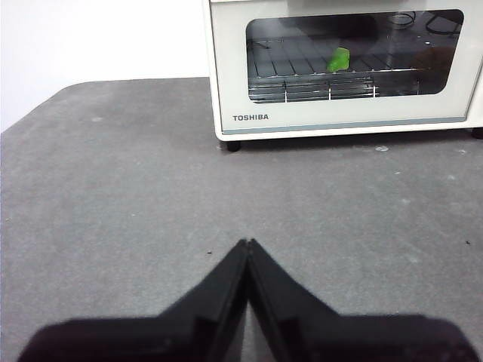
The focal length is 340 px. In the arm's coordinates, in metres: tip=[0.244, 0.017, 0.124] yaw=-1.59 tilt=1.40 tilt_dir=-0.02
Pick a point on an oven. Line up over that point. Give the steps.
Oven: at (340, 67)
Where the gripper would land: below the image
Offset right in the image ~ 0.102 m
Offset up in the image ~ 0.297 m
Image right, in the arm's axes = (cos(yaw), sin(yaw)) = (cos(-1.59), sin(-1.59)) = (-0.019, -1.000)
Image up, in the arm's axes = (-sin(yaw), cos(yaw)) = (1.000, -0.019)
Move = offset right * image right + offset up * image up = 0.102 * (-0.019, -1.000) + 0.297 * (1.000, -0.019) = (0.295, -0.108) m
Target = tip + move = (0.244, 0.017) + (0.295, -0.108) = (0.539, -0.091) m
Distance to move = sqrt(0.295**2 + (-0.108)**2) = 0.314 m
Lined up to begin with (within 0.02 m)? 0.314 >= 0.02, so no
